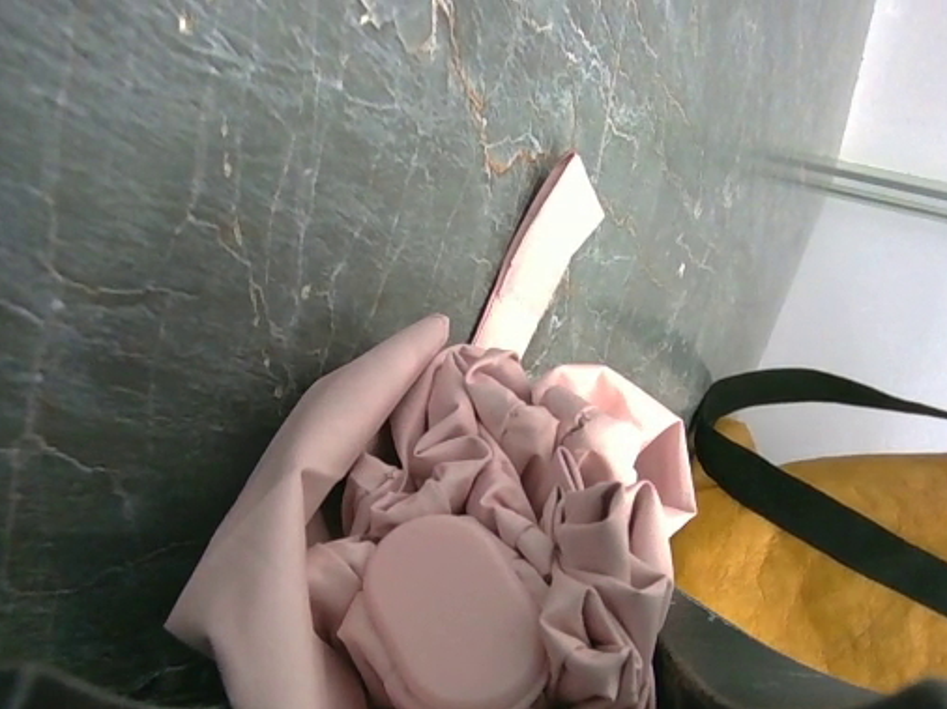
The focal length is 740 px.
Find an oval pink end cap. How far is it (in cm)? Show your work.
Pixel: (451, 614)
Edge pixels: (387, 651), (519, 583)
Span in the image = √((519 − 387)² + (651 − 583)²) = 148 px
Actual span ≈ 1.7 cm
Distance from the camera = focal length × actual span / span in the image = 740 × 1.7 / 148 = 8.5 cm
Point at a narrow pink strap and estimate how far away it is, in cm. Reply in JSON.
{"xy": [564, 214], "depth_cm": 17.0}
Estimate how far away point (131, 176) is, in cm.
7.3
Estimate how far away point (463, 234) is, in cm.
13.5
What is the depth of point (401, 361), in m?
0.107
